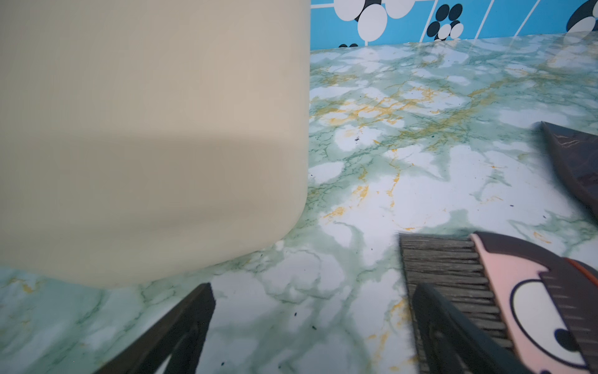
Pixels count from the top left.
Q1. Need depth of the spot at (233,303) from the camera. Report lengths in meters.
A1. about 0.146 m

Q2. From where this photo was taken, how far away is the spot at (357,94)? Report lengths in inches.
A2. about 12.1 in

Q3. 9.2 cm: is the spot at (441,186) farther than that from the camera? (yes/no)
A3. yes

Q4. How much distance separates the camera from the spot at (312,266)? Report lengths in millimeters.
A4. about 161 mm

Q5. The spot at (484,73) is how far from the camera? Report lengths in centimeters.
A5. about 34.2 cm

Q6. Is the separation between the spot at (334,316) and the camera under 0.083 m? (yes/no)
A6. no

